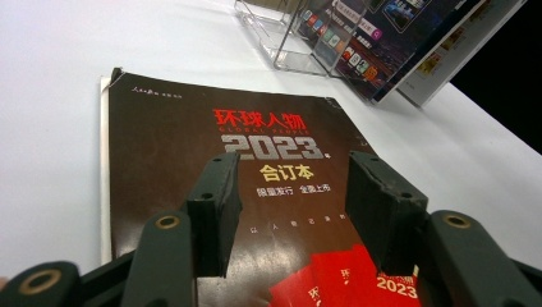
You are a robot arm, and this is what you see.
For my depth test, please say which of the magazine at (192, 140) and the spot at (472, 175) is the farther object.
spot at (472, 175)
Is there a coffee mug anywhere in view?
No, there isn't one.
Say the depth of the spot at (376, 77). Measure in centimeters. Number only.
30.5
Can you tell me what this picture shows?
A black two-fingered gripper reaches over a dark publication with Chinese text lying on a white surface, with a clear stand holding printed material behind it.
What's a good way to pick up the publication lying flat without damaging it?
Grip it gently by the spine or a closed edge so the pages don't bend or fall open.
Not the pixel distance, the real one: how far is the spot at (182, 35) from the magazine at (192, 140) (centimeters)? Number only.
15.3
If you measured straight from the spot at (322, 40) to the spot at (326, 201) with a ruler, what would you get (centimeters)? Number only.
23.4
